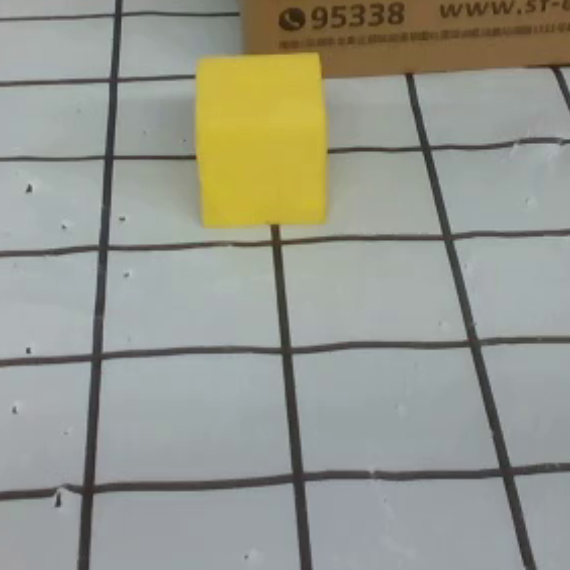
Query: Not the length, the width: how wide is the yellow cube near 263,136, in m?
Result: 0.037m
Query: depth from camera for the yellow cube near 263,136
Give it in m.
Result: 0.351m
